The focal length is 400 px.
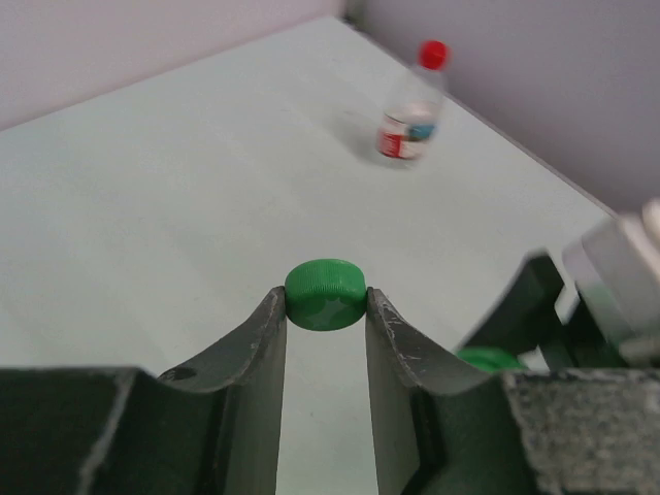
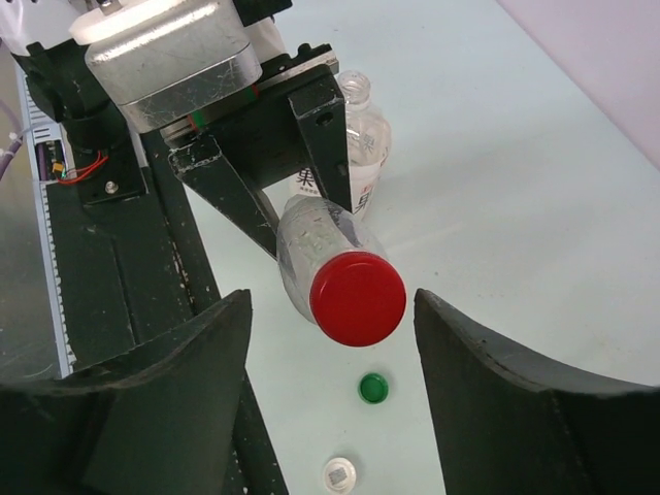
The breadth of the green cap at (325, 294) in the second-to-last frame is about 28 mm.
